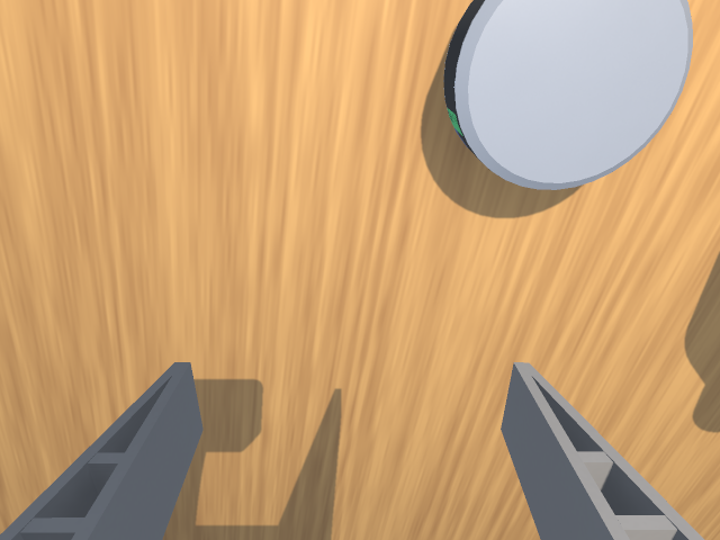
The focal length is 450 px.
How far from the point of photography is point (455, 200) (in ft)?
0.723

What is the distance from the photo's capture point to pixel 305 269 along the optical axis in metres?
0.238

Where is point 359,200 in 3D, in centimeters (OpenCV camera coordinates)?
(0.0, -3.4, 22.1)

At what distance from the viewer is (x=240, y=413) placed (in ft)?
0.937

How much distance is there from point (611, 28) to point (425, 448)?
251 mm

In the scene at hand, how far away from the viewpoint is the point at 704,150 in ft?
0.684

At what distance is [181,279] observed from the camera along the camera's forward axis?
0.242m

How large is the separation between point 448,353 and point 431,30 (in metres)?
0.168

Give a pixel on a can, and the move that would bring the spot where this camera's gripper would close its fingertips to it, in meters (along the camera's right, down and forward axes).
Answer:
(565, 83), offset (0.076, -0.093, 0.074)

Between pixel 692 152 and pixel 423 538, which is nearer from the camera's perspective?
pixel 692 152

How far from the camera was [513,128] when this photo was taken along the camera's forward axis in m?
0.171

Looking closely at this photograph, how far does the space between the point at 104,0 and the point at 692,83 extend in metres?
0.250

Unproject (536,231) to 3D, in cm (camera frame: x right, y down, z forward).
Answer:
(8.9, -2.0, 22.7)

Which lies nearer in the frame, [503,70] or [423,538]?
[503,70]

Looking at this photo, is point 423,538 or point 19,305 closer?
point 19,305

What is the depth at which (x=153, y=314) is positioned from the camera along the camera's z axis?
25.2cm

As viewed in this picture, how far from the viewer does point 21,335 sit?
0.850 ft

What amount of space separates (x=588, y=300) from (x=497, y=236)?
6.7cm
